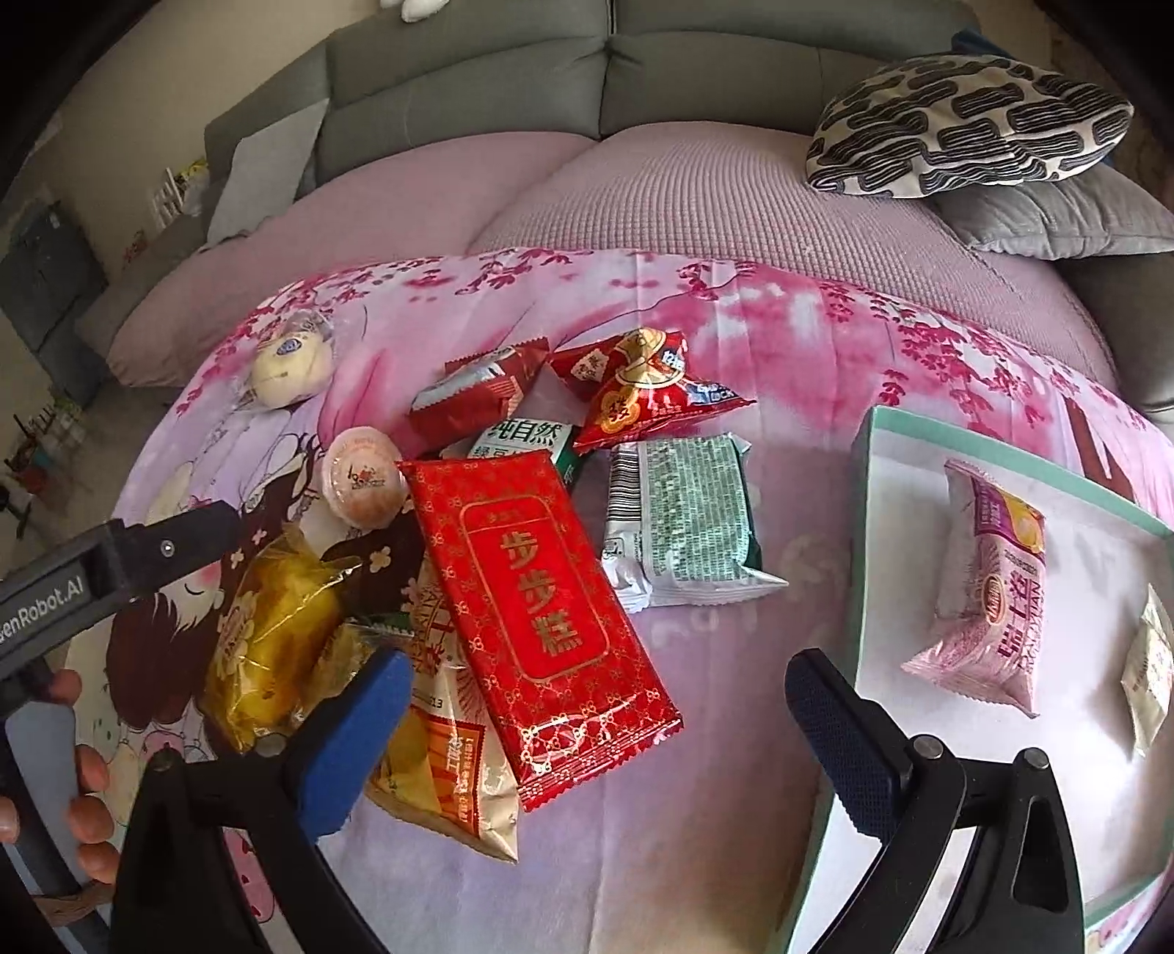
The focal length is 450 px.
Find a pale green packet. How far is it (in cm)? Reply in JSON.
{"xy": [679, 538], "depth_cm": 14.8}
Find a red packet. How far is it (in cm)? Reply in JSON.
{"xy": [577, 697], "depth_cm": 12.1}
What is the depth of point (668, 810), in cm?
12.9
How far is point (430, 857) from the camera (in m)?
0.13
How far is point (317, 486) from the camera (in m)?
0.21
